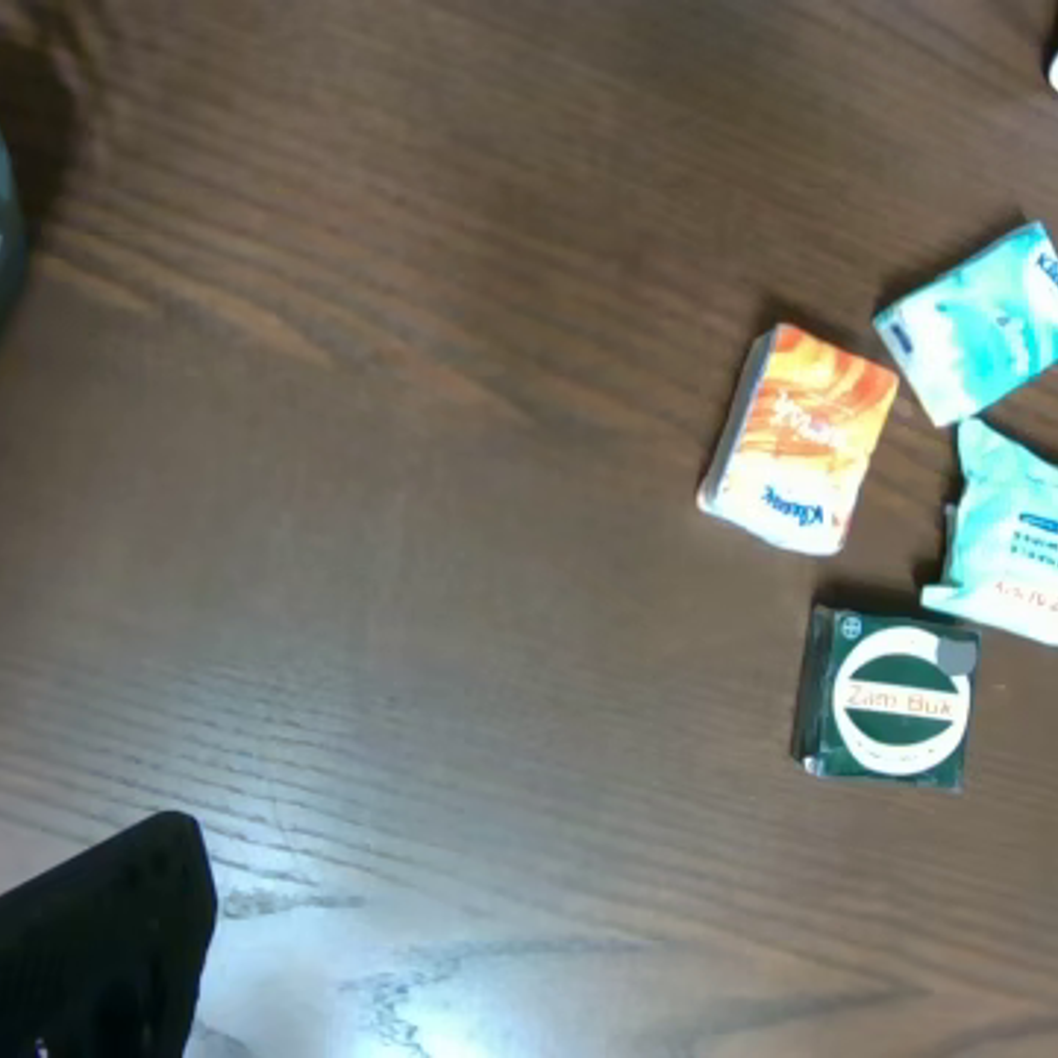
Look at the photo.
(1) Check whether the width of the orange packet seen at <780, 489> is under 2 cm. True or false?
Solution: False.
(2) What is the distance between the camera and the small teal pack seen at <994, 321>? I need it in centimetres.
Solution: 36.8 cm.
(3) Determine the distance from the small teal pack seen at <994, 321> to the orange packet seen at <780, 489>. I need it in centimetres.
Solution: 10.9 cm.
